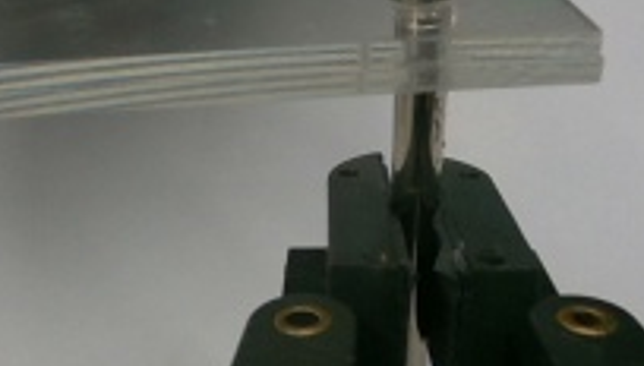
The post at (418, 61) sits 77 millimeters from the camera.
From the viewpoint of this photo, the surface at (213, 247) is 192 millimeters away.
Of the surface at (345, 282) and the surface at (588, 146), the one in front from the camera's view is the surface at (345, 282).
